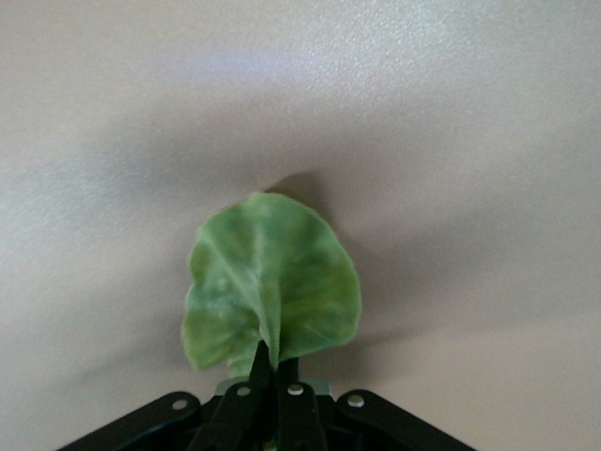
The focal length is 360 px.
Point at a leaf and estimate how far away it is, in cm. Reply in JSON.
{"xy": [274, 274], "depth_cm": 14.1}
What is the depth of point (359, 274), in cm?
14.8
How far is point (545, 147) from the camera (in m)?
0.127
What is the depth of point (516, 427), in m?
0.169
